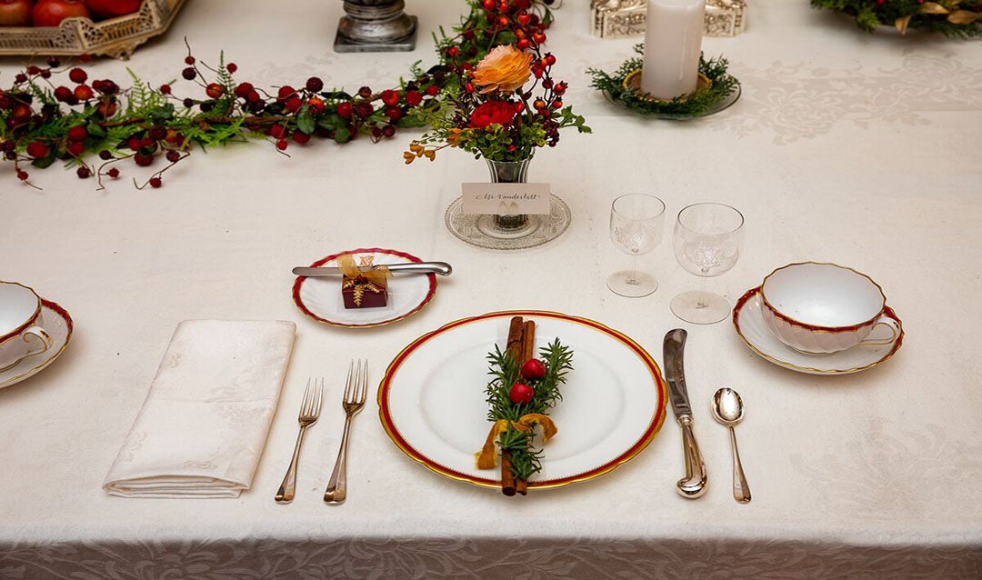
greater longest dimension the candle holder at pixel x=671, y=109 vs the red and gold rimmed plate at pixel x=582, y=416	red and gold rimmed plate
the folded white napkin at pixel x=205, y=412 real width (feet)	0.4
depth to the dinner knife at pixel x=684, y=415 (feet)	4.0
the teacup saucer at pixel x=799, y=359 span (feet)	0.5
closest to lens, the candle holder at pixel x=671, y=109 or the folded white napkin at pixel x=205, y=412	folded white napkin
measured depth of the teacup saucer at pixel x=799, y=359 (feet)	4.2
